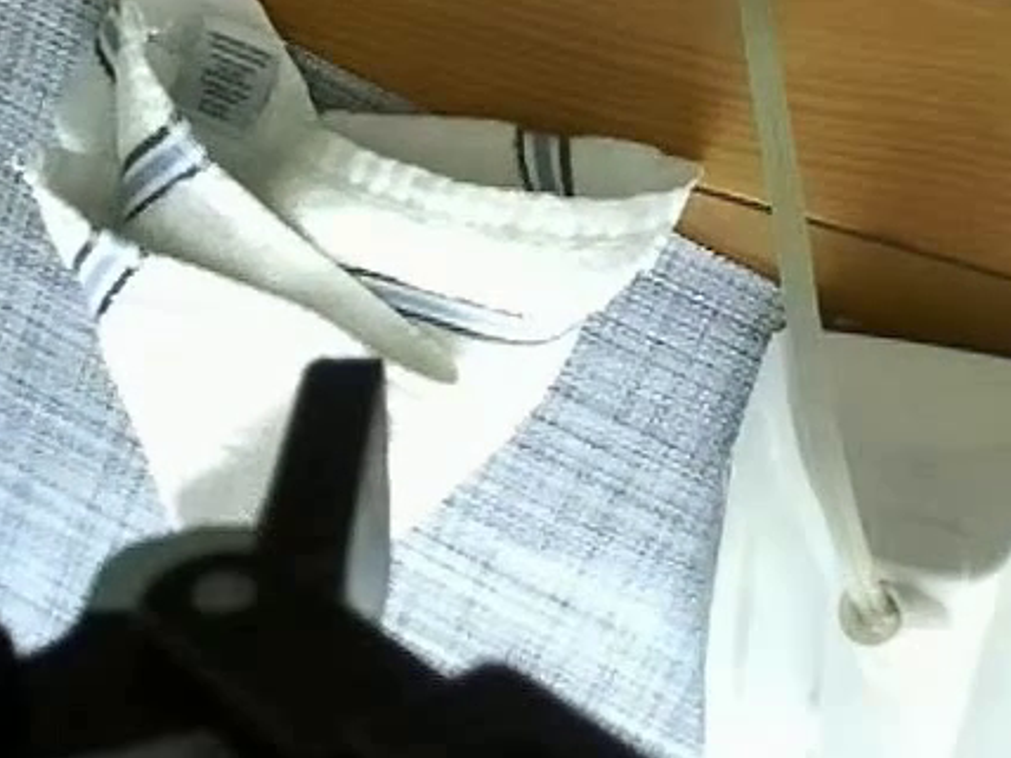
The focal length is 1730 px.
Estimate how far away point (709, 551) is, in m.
0.550
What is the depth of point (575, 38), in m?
0.512
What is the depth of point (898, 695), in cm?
40.8
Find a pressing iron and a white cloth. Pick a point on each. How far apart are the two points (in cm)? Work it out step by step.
Pressing iron: pixel (915, 511), depth ≈ 41.2 cm
White cloth: pixel (287, 234), depth ≈ 49.1 cm
Difference across the image ≈ 17.3 cm
Depth difference = 49.1 − 41.2 = 7.9 cm
Distance = √(difference across the image² + depth difference²) = √(17.3² + 7.9²) = 19.0 cm
